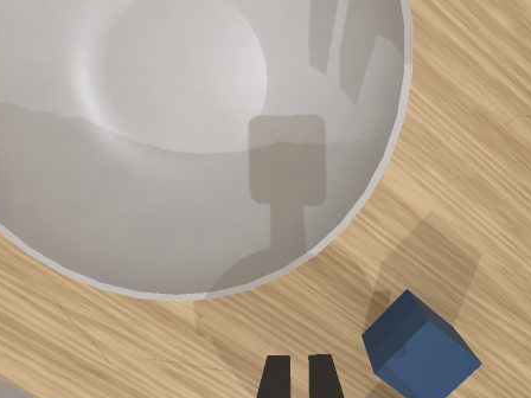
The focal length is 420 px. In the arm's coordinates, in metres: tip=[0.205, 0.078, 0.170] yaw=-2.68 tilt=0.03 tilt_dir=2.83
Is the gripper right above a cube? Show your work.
Cube: at (418, 352)
Spot straight below the gripper: (294, 270)
Error right in the picture ≈ 0.057 m
Error up in the picture ≈ -0.029 m
Picture right, in the arm's axes = (cos(yaw), sin(yaw)) = (cos(-2.68), sin(-2.68)) = (-0.895, -0.445)
Picture up, in the arm's axes = (-sin(yaw), cos(yaw)) = (0.445, -0.895)
Move = error right × picture right + error up × picture up = 0.057 × (-0.895, -0.445) + (-0.029) × (0.445, -0.895) = (-0.064, 0.001) m
New position = tip + move = (0.205, 0.078) + (-0.064, 0.001) = (0.141, 0.079) m
Distance to move = √((-0.064)² + 0.001²) = 0.064 m
Lined up (within 0.02 m)? 0.064 ≥ 0.02, so no
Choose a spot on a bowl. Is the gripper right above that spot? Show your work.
Bowl: at (181, 90)
Spot straight below the gripper: (294, 270)
Error right in the picture ≈ -0.048 m
Error up in the picture ≈ 0.089 m
Picture right, in the arm's axes = (cos(yaw), sin(yaw)) = (cos(-2.68), sin(-2.68)) = (-0.895, -0.445)
Picture up, in the arm's axes = (-sin(yaw), cos(yaw)) = (0.445, -0.895)
Move = error right × picture right + error up × picture up = -0.048 × (-0.895, -0.445) + 0.089 × (0.445, -0.895) = (0.083, -0.058) m
New position = tip + move = (0.205, 0.078) + (0.083, -0.058) = (0.288, 0.020) m
Distance to move = √(0.083² + (-0.058)²) = 0.101 m
Lined up (within 0.02 m)? 0.101 ≥ 0.02, so no
